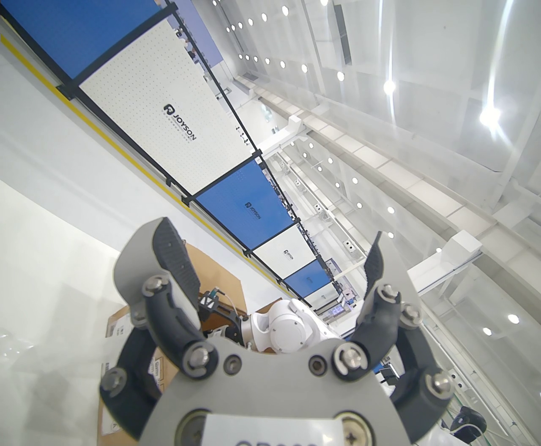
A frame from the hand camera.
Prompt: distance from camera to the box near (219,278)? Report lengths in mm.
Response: 568mm from the camera.

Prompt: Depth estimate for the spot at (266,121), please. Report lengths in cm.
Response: It's roughly 976.2cm from the lens.

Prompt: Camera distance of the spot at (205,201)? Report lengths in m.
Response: It's about 2.771m away.

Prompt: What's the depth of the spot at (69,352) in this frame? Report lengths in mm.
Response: That's 310mm.

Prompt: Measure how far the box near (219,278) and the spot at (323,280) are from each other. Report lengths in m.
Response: Best guess: 5.254m.

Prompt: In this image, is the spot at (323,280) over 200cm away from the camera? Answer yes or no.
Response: yes

